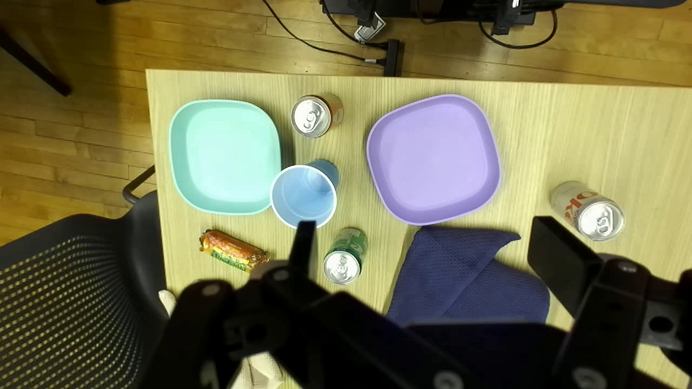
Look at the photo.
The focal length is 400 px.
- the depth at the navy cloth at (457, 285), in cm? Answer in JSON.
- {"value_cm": 61.4}
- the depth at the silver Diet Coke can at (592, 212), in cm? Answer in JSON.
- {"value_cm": 50.6}
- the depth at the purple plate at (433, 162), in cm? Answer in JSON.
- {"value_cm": 61.0}
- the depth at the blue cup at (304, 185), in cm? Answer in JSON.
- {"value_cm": 60.7}
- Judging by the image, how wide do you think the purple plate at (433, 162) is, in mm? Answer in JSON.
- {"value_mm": 184}
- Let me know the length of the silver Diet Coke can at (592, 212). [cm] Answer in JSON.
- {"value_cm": 10.5}
